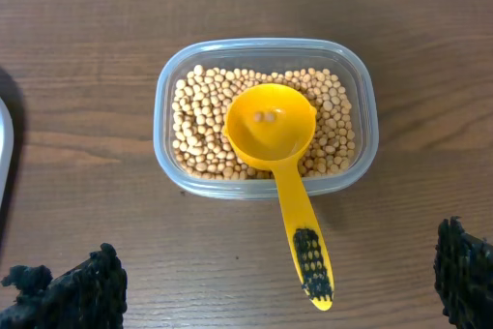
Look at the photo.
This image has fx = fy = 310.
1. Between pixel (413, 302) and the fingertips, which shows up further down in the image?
Pixel (413, 302)
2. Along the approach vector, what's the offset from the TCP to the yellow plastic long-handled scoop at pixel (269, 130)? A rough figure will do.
17 centimeters
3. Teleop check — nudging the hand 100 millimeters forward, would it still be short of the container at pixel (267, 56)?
Yes
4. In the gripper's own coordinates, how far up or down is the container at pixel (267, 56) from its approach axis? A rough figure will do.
Up 4 centimeters
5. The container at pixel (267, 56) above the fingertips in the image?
Yes
